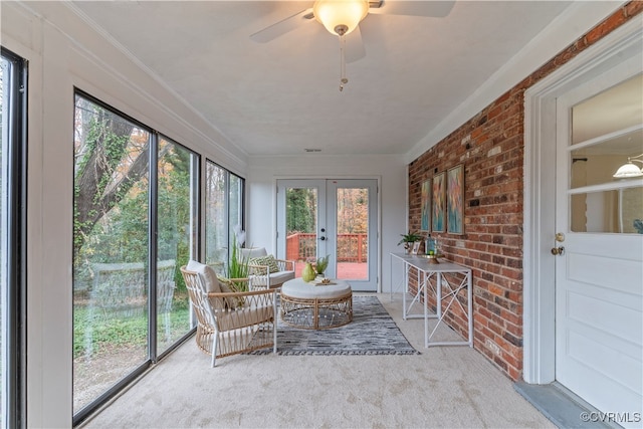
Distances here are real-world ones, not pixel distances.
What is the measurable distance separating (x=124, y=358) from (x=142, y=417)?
1.79 feet

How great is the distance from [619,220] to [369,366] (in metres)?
1.88

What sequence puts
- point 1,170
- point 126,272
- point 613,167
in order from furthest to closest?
point 126,272
point 613,167
point 1,170

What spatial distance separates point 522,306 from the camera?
6.96 feet

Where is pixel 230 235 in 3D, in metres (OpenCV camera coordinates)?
(-1.36, 0.31, 4.55)

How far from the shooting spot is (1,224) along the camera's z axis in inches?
52.5

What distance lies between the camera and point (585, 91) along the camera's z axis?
1829mm

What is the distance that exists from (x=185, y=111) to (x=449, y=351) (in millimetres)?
3252

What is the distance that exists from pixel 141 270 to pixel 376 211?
368 centimetres

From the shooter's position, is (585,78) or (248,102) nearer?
(585,78)

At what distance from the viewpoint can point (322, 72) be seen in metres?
2.27

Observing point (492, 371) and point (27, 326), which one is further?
point (492, 371)

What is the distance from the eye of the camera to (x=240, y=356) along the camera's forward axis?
8.55 feet

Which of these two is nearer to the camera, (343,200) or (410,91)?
(410,91)

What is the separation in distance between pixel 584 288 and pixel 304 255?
12.7 ft

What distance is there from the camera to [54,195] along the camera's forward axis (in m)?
1.51

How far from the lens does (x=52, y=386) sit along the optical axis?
150cm

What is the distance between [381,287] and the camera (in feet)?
16.7

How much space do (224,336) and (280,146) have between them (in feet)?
9.13

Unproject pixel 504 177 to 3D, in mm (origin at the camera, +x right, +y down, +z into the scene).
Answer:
(1388, -281, 2309)

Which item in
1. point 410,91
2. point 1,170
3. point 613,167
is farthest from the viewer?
point 410,91

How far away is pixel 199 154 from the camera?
3293 millimetres

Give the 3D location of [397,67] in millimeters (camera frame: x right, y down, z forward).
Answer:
(544, -1051, 2186)
